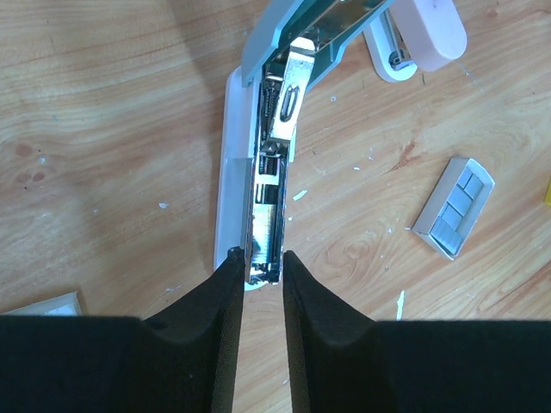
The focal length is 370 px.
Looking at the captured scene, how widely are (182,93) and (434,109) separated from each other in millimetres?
152

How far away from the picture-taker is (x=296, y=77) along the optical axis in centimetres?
13.5

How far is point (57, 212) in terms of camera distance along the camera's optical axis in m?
0.149

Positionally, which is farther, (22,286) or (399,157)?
(399,157)

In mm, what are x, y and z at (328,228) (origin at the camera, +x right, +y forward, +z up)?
(29, 206, -12)

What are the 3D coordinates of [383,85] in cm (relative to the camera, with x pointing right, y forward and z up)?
(6.1, 21.1, 6.8)

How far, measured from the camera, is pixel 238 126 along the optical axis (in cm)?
16.0

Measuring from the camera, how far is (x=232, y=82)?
6.26 inches

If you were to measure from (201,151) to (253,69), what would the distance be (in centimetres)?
5.1

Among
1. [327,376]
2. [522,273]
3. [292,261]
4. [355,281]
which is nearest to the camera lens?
[327,376]

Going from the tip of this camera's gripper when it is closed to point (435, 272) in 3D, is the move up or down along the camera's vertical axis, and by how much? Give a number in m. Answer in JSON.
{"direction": "down", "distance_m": 0.023}

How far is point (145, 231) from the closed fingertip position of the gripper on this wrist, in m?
0.056

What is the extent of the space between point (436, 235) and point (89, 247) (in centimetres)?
18.9

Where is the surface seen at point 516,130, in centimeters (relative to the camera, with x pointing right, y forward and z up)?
(16.8, 26.3, 5.3)

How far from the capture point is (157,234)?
16.8cm

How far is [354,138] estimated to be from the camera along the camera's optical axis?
207mm

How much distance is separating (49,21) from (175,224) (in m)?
0.095

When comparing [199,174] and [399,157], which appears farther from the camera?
[399,157]

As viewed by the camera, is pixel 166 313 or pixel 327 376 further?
pixel 166 313

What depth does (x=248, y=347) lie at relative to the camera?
194mm

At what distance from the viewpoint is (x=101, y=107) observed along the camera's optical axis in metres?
0.152

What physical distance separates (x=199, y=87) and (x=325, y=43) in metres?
0.065

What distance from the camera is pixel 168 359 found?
4.5 centimetres

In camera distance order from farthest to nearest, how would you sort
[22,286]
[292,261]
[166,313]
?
[22,286] → [292,261] → [166,313]

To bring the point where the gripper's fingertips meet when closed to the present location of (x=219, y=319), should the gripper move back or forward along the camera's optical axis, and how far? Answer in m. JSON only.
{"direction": "back", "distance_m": 0.071}

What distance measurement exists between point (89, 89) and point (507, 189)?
270 millimetres

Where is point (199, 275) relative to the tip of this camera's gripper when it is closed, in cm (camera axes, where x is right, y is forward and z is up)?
(-3.1, 2.9, -1.3)
